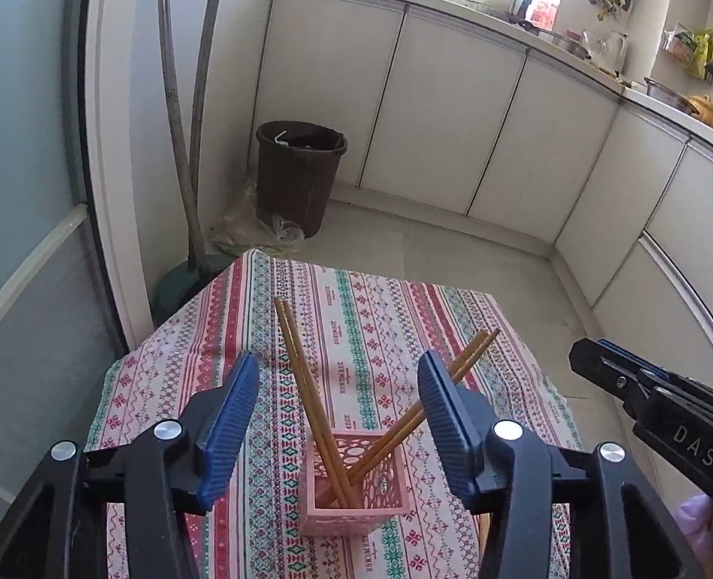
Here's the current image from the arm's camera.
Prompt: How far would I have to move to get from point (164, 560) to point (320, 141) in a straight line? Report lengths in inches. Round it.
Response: Roughly 45 inches.

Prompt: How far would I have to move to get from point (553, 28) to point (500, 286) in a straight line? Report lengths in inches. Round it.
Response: Roughly 48 inches.

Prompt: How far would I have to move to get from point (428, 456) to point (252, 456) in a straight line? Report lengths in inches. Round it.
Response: Roughly 8 inches.

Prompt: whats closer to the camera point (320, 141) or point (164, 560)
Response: Point (164, 560).

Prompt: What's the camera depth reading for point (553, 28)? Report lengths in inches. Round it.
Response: Roughly 46 inches.

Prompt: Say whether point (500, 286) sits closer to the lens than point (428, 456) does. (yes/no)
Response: No.

